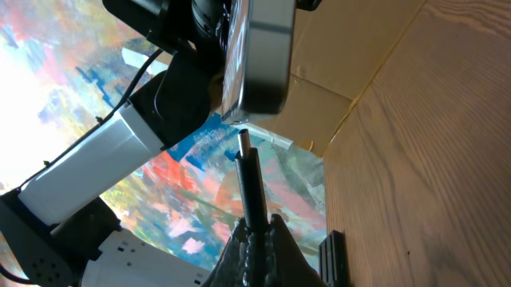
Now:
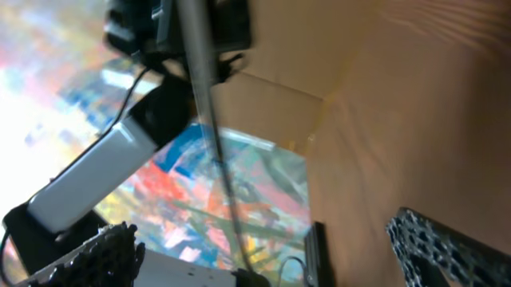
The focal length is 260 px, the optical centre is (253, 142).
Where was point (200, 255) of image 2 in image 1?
[204, 248]
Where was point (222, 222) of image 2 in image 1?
[229, 217]
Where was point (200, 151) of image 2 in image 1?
[214, 142]
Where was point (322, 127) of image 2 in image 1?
[346, 129]
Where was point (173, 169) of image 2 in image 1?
[185, 158]
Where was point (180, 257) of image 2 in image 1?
[183, 247]
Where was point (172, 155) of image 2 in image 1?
[185, 143]
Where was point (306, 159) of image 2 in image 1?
[325, 160]
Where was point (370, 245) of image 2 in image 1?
[402, 267]
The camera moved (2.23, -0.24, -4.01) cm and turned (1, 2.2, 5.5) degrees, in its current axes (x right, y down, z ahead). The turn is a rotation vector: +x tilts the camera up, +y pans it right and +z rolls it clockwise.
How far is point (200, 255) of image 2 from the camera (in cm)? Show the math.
In image 1: (204, 248)
Lens distortion: small
Without the rotation = (204, 248) rotated by (-1, -2.2, -5.5) degrees = (204, 259)
Parallax in x = 204 - 200 = 4 px, too small to triangulate
Depth: about 124.3 cm
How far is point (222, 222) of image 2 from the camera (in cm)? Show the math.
In image 1: (229, 217)
Lens distortion: small
Without the rotation = (229, 217) rotated by (-1, -2.2, -5.5) degrees = (226, 225)
Parallax in x = 226 - 222 = 4 px, too small to triangulate
Depth: about 111.9 cm
